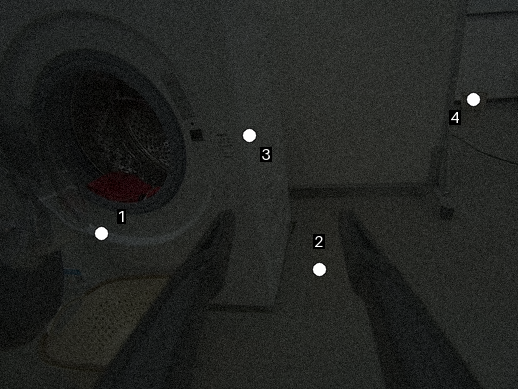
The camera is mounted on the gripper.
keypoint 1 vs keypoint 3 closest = keypoint 3
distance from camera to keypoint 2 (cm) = 77.2
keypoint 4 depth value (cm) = 236.3
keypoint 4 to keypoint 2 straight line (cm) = 265.1
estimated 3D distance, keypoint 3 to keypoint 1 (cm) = 43.6
